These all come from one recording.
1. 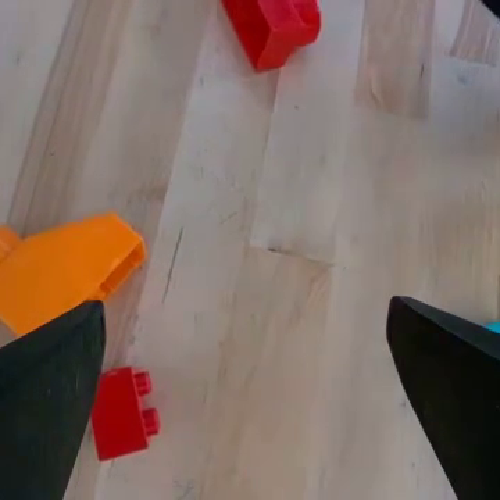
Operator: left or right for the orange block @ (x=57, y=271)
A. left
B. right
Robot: A.
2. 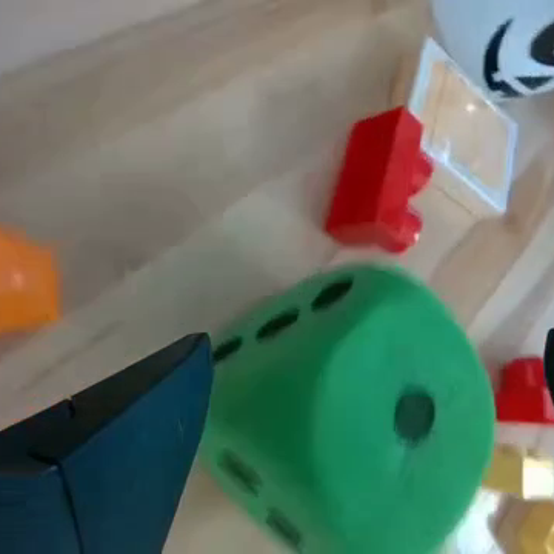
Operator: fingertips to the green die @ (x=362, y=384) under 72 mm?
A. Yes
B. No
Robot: A.
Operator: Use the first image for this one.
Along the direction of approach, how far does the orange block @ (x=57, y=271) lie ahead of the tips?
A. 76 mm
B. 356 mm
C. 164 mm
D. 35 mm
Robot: A.
